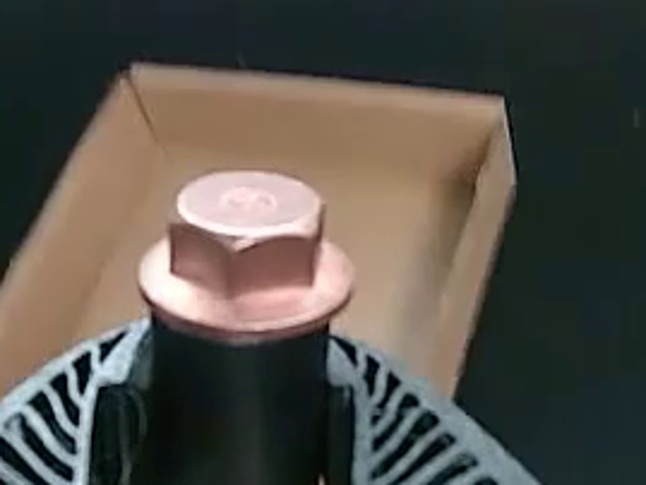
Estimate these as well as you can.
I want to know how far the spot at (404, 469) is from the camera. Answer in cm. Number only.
10.6

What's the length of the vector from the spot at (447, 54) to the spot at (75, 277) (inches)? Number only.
7.0

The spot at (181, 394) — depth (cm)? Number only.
11.7

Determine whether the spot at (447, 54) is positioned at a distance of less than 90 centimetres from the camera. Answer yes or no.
Yes

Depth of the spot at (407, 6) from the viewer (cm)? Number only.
47.5

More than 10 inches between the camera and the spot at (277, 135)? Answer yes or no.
Yes

